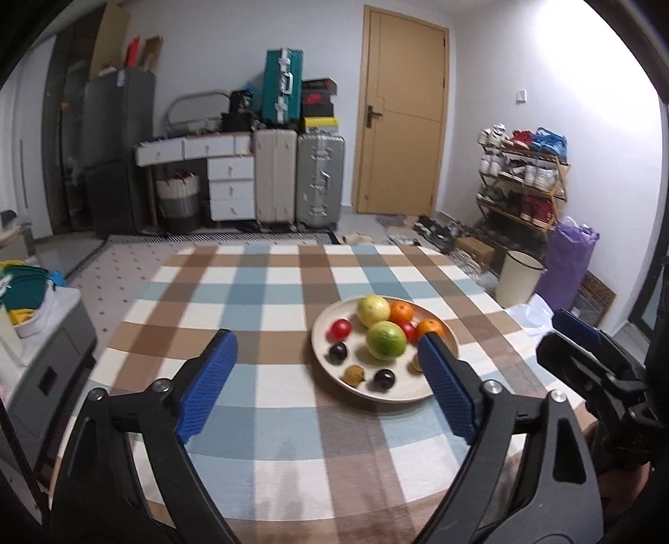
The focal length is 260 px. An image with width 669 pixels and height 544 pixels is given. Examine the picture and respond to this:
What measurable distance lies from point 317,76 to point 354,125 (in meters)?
0.68

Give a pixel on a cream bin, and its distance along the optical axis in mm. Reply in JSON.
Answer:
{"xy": [519, 278], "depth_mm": 1300}

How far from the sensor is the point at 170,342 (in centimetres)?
36.8

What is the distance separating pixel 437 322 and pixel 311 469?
0.32m

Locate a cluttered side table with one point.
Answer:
[56,328]

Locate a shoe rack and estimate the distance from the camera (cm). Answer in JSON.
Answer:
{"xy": [523, 175], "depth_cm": 140.3}

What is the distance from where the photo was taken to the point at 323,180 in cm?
217.3

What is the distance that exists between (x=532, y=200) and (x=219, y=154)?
2437mm

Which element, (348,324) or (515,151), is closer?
(348,324)

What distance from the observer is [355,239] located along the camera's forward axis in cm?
221.1

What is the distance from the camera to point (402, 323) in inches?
17.02

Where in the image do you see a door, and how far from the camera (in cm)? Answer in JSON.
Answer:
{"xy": [399, 117], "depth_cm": 250.5}

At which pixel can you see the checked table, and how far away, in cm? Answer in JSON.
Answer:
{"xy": [268, 301], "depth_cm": 50.8}

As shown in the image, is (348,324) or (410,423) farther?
(348,324)

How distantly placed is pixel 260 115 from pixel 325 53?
103.6 cm

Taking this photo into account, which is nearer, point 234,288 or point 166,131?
point 234,288

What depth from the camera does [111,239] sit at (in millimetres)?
1930

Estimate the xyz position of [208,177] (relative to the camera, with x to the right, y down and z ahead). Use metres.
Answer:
(-1.087, -0.774, 2.075)

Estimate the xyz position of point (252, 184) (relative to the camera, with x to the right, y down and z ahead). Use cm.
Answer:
(-64.0, -66.4, 206.0)

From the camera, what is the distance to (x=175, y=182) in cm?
191.1

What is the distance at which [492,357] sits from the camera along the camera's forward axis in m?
0.38

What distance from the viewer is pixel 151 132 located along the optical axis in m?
1.88
